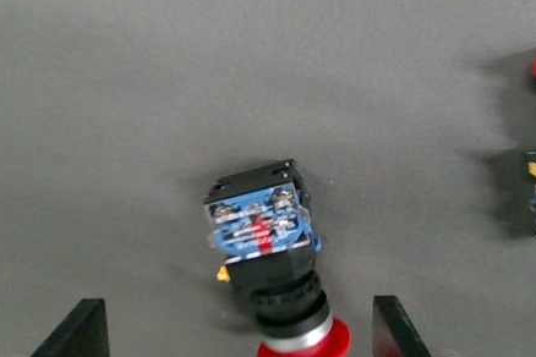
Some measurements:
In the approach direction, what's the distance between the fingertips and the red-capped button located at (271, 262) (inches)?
0.2 in
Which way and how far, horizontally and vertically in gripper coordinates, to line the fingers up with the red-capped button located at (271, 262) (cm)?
1.0 cm right, 2.3 cm up
